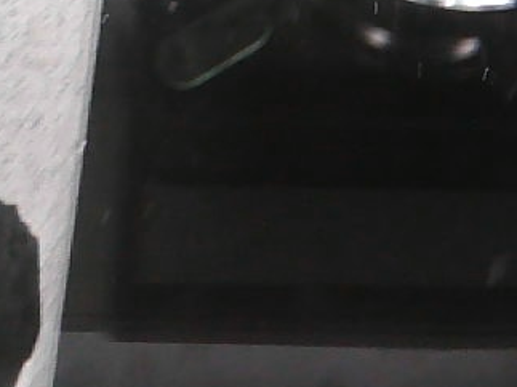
- How far is the spot at [447, 199] from me, looking through this camera?
A: 11.1 in
B: 6.8 in
- A: 11.1 in
- What's the z-distance of the spot at [250, 336] from the camera?
A: 22.4 in
B: 10.4 in
C: 47.9 in
- B: 10.4 in
- Depth of the spot at [495, 336] from the viewer?
A: 22.3 in
B: 10.5 in
- B: 10.5 in
- I'd like the distance from the camera to the spot at [98, 339].
A: 4.8 in
B: 2.2 in
C: 10.4 in
D: 1.0 in
- C: 10.4 in
- Along the viewing direction, how far away is the spot at [213, 1]?
A: 25.7 in
B: 12.1 in
C: 17.7 in
- B: 12.1 in
- Would you say the spot at [217, 59] lies more than 25 in from where the camera is?
A: No
B: Yes
- A: No
